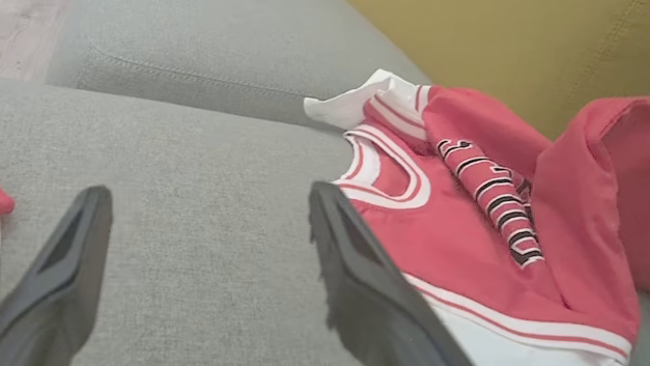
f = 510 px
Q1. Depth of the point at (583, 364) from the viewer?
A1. around 28.0cm

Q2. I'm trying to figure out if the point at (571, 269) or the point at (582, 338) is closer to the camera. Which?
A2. the point at (582, 338)

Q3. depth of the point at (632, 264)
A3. around 40.0cm

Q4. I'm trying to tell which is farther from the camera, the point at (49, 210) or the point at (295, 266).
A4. the point at (295, 266)

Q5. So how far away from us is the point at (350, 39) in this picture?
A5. around 78.1cm

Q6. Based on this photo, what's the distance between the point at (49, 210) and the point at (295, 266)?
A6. around 13.5cm

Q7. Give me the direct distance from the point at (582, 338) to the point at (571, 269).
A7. around 6.0cm

